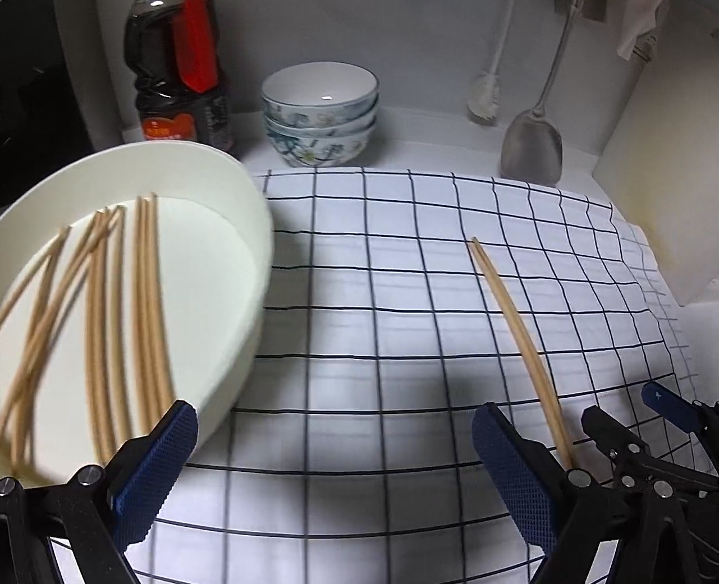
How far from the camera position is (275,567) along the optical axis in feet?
0.466

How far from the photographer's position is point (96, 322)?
0.620ft

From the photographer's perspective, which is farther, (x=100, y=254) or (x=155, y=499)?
(x=100, y=254)

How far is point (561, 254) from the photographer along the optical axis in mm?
325

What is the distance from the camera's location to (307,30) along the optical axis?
0.988 feet

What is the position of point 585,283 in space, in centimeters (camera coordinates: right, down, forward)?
(23.6, -1.1, 30.4)

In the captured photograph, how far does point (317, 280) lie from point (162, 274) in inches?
4.71

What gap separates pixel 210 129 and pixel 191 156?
0.075 meters

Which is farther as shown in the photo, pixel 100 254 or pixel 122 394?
pixel 100 254

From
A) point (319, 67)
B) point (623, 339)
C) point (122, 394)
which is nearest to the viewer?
point (122, 394)

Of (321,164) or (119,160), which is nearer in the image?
(119,160)

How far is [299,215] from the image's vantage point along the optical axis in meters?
0.300

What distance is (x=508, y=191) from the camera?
34.3 centimetres

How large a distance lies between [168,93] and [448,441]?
370 mm

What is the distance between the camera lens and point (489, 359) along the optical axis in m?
0.242

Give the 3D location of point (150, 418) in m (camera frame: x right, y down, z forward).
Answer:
(-0.120, 0.072, 0.162)

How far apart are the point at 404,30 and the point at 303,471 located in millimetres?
434

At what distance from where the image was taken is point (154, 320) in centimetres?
19.7

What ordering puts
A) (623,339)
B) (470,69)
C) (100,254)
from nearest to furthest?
1. (100,254)
2. (623,339)
3. (470,69)

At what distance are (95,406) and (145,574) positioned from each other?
4.34 inches

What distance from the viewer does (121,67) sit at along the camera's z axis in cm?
28.0

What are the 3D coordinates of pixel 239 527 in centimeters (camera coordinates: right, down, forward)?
(-6.6, 13.3, 15.4)

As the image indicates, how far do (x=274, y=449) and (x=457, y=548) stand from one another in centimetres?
13.0
